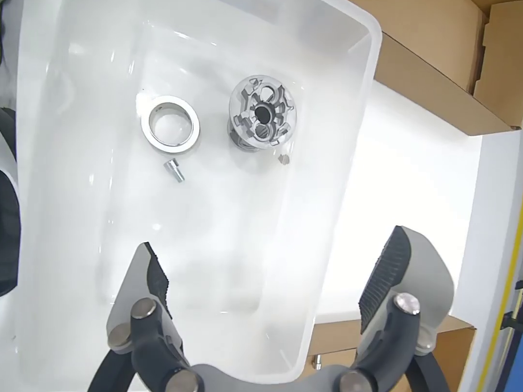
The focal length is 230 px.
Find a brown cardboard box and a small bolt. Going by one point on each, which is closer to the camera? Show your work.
Brown cardboard box: pixel (457, 26), depth ≈ 32.5 cm
Small bolt: pixel (173, 166), depth ≈ 22.5 cm
Compare the depths: 22.5 < 32.5
Answer: small bolt
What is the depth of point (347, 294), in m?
0.32
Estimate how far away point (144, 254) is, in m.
0.10
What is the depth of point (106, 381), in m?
0.07
